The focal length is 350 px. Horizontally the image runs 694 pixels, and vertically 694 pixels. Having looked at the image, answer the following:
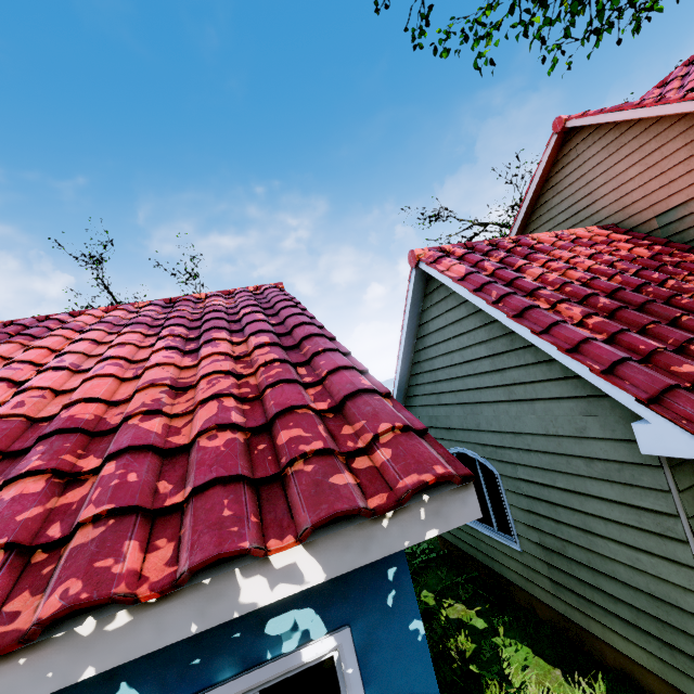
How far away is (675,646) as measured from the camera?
3750 millimetres

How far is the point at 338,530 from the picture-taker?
1.77 meters

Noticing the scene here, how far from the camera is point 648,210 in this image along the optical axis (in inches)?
292

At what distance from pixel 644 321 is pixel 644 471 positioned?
183 centimetres

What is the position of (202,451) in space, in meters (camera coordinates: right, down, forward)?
(-0.94, 0.68, 2.25)

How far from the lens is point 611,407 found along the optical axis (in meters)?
3.91

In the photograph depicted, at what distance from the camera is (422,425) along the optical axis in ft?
8.02

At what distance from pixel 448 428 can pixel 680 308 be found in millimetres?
4172

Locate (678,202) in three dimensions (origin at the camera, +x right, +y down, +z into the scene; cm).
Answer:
(661, -289, 692)

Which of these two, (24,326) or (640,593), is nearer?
(640,593)

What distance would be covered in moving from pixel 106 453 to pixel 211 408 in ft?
2.35

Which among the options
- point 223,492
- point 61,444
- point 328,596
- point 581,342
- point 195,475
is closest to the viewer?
point 223,492

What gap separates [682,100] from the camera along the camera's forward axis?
251 inches

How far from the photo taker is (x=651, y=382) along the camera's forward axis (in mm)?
3361

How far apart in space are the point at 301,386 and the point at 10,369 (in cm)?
334

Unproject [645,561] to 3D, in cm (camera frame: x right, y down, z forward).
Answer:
(332, 238, 386)

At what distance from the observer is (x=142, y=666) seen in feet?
6.44

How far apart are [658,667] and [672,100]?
29.6 ft

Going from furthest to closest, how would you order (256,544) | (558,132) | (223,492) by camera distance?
1. (558,132)
2. (223,492)
3. (256,544)

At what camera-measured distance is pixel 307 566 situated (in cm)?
170

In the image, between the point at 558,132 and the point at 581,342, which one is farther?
the point at 558,132

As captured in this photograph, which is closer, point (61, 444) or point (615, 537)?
point (61, 444)

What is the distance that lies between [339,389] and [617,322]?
3961mm
